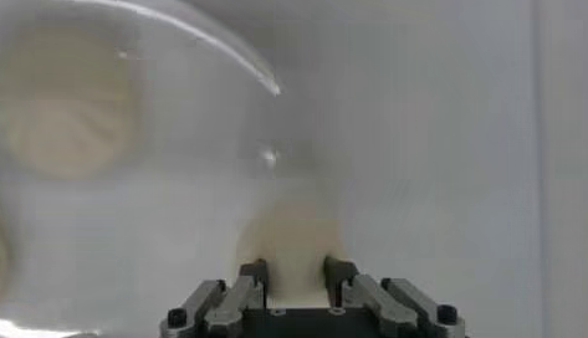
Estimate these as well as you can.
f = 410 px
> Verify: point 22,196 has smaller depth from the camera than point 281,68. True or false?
true
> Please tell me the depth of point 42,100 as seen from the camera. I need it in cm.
23.4
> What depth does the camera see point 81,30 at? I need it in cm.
23.4
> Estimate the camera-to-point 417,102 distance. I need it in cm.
33.2
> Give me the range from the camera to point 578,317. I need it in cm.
37.7
